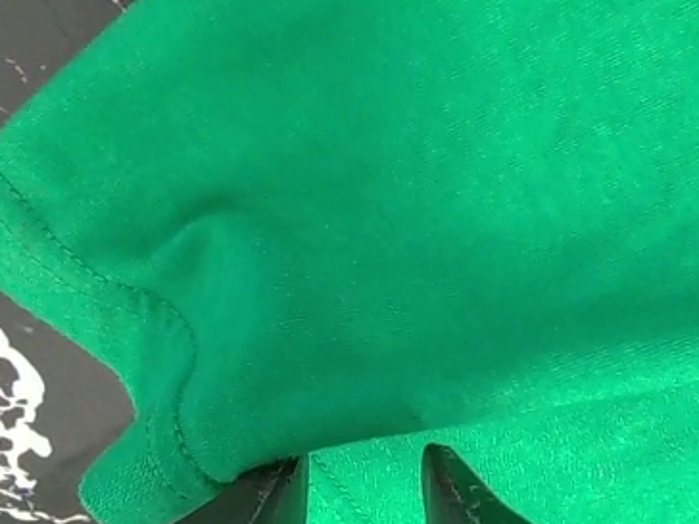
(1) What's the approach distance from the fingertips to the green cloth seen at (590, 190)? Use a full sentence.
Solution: To be level with the green cloth seen at (590, 190), the gripper must still advance 3cm.
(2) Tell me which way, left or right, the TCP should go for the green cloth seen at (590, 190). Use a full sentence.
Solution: With respect to the fingers, the green cloth seen at (590, 190) is located on the right.
